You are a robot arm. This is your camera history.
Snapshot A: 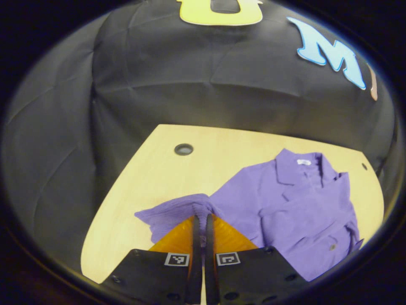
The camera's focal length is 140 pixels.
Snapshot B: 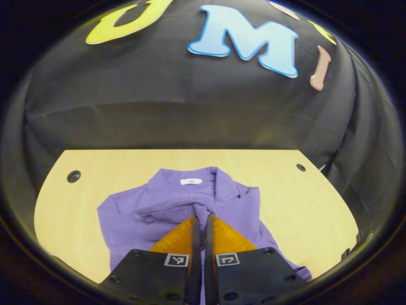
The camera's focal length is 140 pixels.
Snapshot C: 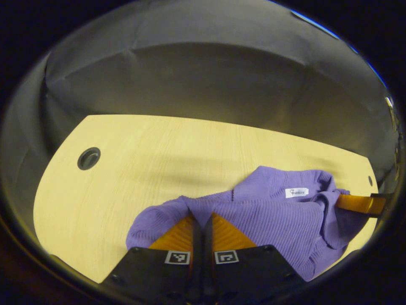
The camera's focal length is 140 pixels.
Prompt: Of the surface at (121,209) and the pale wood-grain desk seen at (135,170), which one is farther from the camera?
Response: pale wood-grain desk seen at (135,170)

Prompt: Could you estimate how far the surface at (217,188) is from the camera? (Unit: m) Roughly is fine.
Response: 0.20

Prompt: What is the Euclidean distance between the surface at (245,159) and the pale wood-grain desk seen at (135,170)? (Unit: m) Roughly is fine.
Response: 0.20

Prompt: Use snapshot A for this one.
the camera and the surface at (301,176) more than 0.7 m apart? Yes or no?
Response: no

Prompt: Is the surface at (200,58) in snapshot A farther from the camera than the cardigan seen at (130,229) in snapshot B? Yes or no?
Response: yes

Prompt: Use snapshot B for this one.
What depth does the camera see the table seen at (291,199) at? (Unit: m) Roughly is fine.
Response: 0.34

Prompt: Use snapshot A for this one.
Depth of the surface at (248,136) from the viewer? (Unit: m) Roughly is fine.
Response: 0.49

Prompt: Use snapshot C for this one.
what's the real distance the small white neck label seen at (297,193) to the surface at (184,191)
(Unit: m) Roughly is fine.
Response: 0.19

